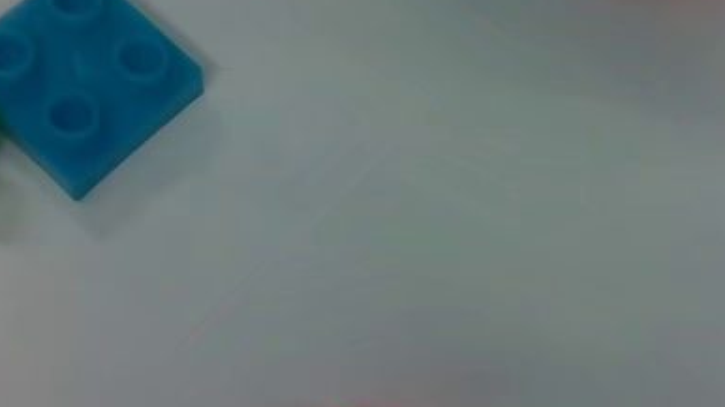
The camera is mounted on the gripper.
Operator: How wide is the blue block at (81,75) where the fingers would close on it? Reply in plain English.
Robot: Close to 3.1 centimeters.
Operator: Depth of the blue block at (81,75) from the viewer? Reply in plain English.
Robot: Estimated at 19.5 centimeters.
